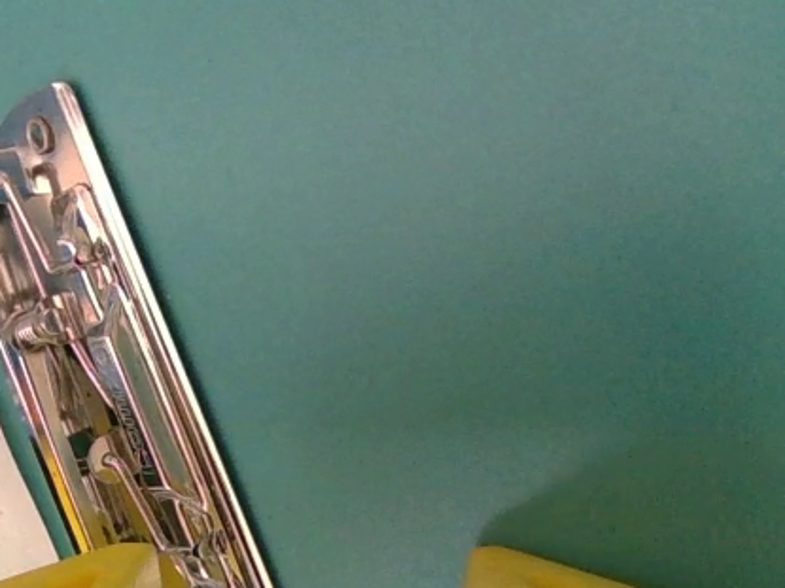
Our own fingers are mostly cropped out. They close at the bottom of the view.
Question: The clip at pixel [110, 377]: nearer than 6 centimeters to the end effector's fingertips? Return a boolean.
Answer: True

